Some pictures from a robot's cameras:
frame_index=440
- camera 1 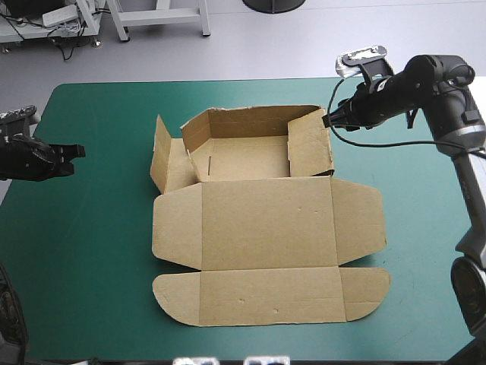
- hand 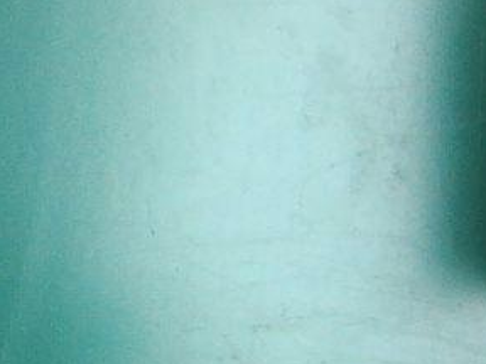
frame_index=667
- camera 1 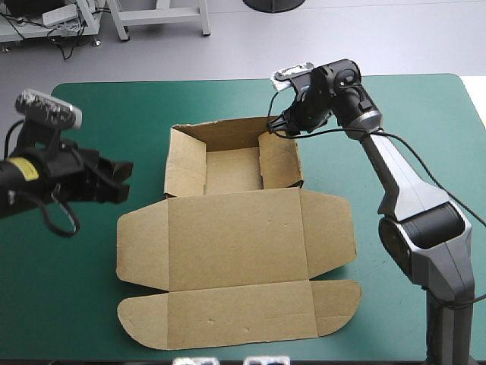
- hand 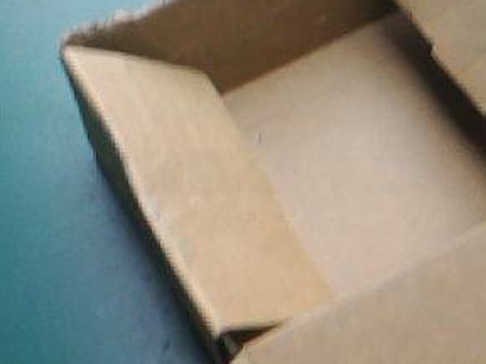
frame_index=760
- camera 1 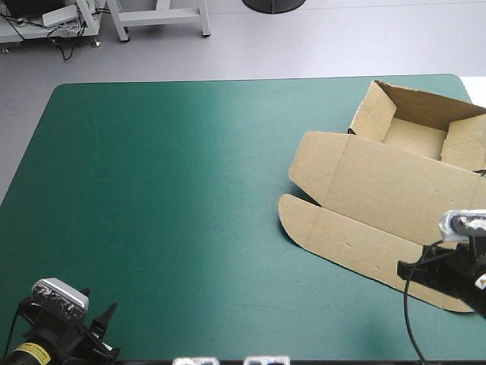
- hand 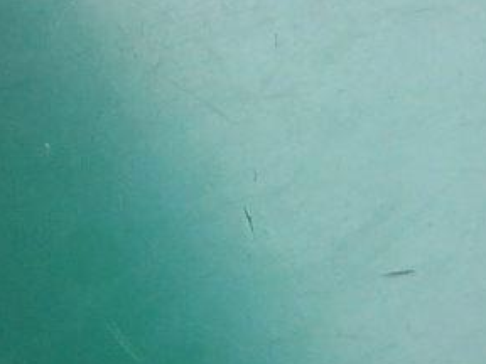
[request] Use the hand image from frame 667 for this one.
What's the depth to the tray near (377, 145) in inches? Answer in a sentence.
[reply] The distance between the lens and the tray near (377, 145) is 20.1 in.
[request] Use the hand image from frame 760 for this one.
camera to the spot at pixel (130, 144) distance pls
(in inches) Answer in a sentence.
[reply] From the lens, the spot at pixel (130, 144) is about 11.0 in away.
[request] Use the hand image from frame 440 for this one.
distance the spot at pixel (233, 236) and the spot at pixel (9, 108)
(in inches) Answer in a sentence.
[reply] A straight line from the spot at pixel (233, 236) to the spot at pixel (9, 108) would be 3.3 in long.
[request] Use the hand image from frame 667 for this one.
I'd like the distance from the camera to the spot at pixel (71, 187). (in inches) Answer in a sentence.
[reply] The z-distance from the camera to the spot at pixel (71, 187) is 19.6 in.
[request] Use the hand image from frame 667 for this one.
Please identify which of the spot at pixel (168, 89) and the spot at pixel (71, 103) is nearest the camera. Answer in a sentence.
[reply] Measured from the camera, the closer of the spot at pixel (168, 89) and the spot at pixel (71, 103) is the spot at pixel (168, 89).
